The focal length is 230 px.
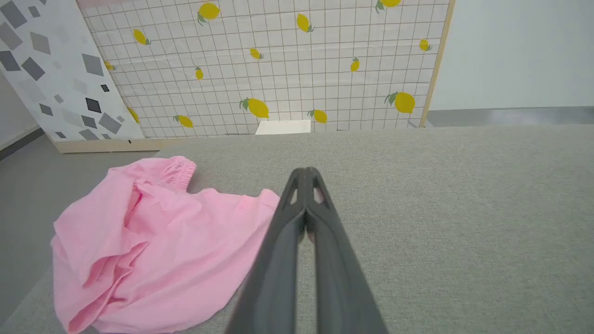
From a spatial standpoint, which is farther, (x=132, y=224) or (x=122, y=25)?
(x=122, y=25)

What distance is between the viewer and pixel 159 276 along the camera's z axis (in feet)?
0.642

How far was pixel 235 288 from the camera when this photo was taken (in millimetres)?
209

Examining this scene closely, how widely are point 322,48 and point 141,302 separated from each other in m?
0.818

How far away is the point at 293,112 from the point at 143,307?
828mm

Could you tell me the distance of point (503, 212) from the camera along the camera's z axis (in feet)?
0.810

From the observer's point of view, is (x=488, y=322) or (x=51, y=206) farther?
(x=51, y=206)

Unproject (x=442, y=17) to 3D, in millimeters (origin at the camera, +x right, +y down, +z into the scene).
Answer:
(473, -449, 706)

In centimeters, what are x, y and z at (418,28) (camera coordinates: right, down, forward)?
(40.4, -42.5, 72.9)

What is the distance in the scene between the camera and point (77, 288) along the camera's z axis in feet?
0.600

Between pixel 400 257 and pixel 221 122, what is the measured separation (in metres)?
0.919

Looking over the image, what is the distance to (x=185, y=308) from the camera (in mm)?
186

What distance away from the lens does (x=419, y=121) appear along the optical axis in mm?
920

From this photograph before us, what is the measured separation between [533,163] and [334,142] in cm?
29.3

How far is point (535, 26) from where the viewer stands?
2.664 feet

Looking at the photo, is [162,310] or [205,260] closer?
[162,310]

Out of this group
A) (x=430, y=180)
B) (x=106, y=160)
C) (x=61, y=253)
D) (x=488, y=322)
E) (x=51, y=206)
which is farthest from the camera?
(x=106, y=160)

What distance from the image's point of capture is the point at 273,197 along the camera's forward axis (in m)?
0.263

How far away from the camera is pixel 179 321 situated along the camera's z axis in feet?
0.594

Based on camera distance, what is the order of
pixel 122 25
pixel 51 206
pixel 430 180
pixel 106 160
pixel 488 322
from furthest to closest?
pixel 106 160 > pixel 51 206 > pixel 122 25 > pixel 430 180 > pixel 488 322

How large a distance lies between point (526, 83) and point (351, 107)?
803 millimetres

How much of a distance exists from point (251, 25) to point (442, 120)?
0.956 metres

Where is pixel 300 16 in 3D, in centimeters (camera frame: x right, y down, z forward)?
(1.6, -46.0, 73.4)
